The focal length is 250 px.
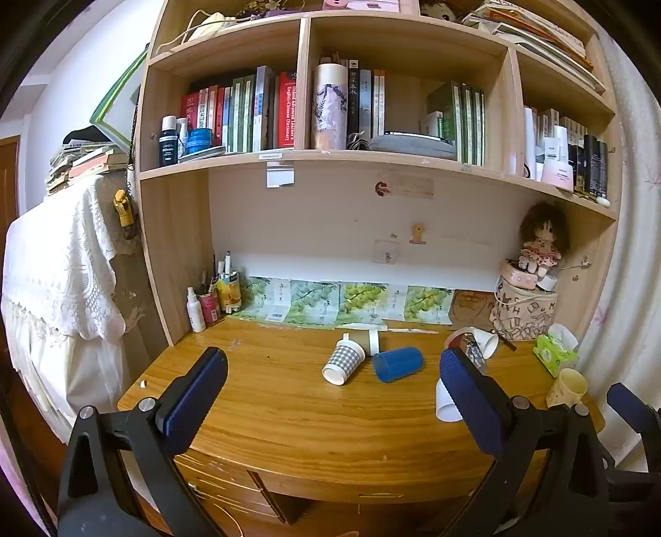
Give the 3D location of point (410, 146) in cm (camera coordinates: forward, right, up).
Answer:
(37.6, 13.6, 22.1)

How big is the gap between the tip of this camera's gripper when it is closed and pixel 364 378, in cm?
44.5

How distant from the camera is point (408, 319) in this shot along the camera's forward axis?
0.759 m

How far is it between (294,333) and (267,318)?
0.113m

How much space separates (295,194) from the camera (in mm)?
689

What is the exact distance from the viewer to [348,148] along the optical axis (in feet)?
1.366

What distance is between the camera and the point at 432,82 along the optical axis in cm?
49.9

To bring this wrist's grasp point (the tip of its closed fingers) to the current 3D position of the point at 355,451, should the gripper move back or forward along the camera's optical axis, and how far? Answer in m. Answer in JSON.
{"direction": "forward", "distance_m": 0.222}

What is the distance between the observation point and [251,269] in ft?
2.590

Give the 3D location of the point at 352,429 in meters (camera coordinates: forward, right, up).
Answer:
(0.399, 0.039, -0.276)

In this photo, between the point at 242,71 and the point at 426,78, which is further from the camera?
the point at 426,78

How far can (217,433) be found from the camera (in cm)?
36.4

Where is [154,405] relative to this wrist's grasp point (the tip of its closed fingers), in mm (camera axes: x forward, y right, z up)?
(-68, -60, -9)

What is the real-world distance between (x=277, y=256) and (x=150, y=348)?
1.587 feet

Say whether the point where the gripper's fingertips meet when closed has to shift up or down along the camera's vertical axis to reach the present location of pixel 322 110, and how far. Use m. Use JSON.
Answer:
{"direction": "up", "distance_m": 0.314}

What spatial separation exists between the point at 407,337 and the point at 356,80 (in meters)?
0.656

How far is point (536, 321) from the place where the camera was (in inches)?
22.84

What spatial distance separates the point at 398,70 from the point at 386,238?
0.477 metres

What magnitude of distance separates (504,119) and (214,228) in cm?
84.1

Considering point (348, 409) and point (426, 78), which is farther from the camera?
point (426, 78)

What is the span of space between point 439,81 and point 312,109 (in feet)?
1.381

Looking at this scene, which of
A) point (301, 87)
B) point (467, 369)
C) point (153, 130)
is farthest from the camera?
point (153, 130)

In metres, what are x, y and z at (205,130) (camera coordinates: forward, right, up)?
(0.462, -0.288, 0.336)

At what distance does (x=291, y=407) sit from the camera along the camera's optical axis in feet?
1.457

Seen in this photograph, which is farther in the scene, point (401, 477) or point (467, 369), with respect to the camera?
point (401, 477)

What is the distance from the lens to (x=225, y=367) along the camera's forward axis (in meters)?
0.102

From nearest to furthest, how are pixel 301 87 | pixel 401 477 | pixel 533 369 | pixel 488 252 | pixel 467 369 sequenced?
pixel 467 369, pixel 401 477, pixel 301 87, pixel 533 369, pixel 488 252
